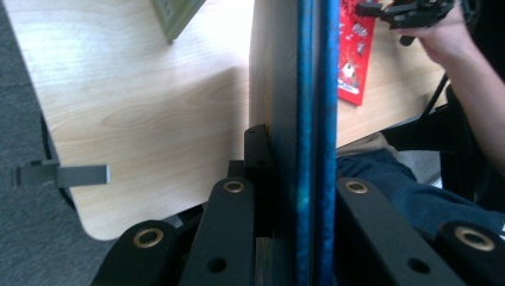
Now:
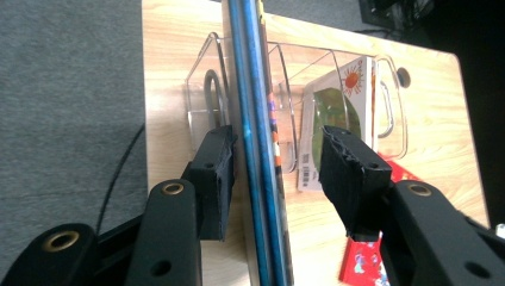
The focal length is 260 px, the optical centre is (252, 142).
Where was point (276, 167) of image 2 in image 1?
moved
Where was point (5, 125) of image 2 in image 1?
out of view
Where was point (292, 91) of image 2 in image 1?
out of view
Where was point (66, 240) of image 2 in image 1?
on the gripper
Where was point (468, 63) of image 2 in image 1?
out of view
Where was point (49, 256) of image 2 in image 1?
on the gripper
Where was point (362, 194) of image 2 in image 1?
on the gripper
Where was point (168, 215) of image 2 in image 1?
on the gripper
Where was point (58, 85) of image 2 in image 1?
out of view
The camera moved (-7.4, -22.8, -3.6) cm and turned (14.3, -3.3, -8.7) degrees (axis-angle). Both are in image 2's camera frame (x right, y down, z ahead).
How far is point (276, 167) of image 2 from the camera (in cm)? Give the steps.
Same point in image 1: it moved, so can't triangulate
Estimated depth ≈ 9.9 cm
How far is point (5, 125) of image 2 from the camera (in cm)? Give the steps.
Same point in image 1: out of view, so can't triangulate
Estimated depth ≈ 77.7 cm
